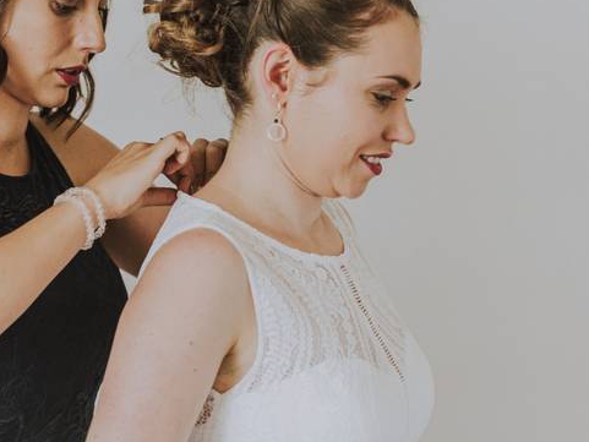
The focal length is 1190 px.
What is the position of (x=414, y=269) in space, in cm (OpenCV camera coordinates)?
(25, 10, 250)

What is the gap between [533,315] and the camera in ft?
8.36

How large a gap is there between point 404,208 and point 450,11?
426mm

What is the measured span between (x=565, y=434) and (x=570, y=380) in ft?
0.38

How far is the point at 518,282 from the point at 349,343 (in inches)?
48.4

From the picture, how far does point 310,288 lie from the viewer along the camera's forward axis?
139 cm

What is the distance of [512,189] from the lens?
8.27 ft

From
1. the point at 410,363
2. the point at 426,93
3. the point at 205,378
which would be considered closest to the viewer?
the point at 205,378

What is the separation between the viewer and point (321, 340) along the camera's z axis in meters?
1.34

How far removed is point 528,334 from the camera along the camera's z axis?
2550 millimetres

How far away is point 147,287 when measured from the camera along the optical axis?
4.09 ft

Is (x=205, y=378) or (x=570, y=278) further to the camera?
(x=570, y=278)

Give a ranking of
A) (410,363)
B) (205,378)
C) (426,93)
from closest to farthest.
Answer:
(205,378) → (410,363) → (426,93)

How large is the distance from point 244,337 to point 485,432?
138cm

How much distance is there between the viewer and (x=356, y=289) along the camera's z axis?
149cm

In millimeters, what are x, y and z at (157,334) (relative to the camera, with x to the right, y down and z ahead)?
(-138, 114, 1208)

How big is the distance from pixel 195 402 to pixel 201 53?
429mm

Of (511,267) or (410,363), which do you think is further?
(511,267)

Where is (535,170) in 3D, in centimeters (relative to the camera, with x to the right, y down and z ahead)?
(51, -11, 252)

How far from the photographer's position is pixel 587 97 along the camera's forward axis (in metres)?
2.53

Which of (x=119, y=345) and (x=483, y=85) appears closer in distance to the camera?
(x=119, y=345)

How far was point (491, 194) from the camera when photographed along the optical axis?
2516 mm

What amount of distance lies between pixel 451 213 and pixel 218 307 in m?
1.33
